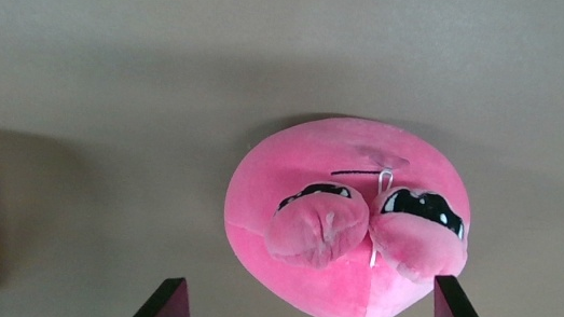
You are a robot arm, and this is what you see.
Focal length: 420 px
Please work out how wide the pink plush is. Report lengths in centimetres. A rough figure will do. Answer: 16 cm
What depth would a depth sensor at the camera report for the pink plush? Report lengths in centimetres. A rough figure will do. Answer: 20 cm
